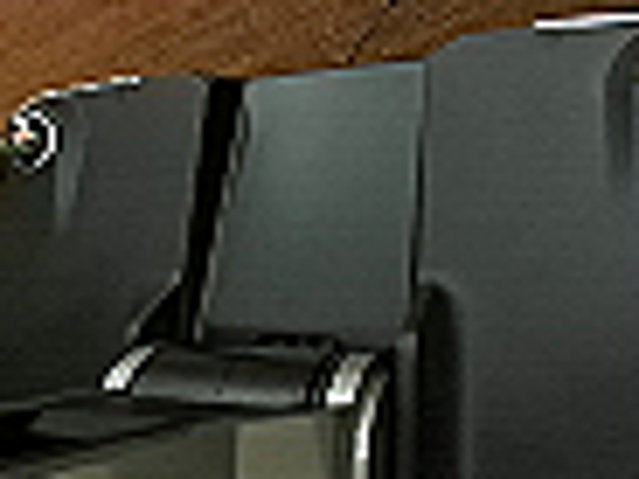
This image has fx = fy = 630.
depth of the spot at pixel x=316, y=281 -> 48.7cm
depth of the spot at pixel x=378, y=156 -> 49.2cm
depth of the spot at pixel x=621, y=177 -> 39.3cm
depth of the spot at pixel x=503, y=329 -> 39.6cm
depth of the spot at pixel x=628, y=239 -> 38.3cm
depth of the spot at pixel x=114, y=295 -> 52.5cm
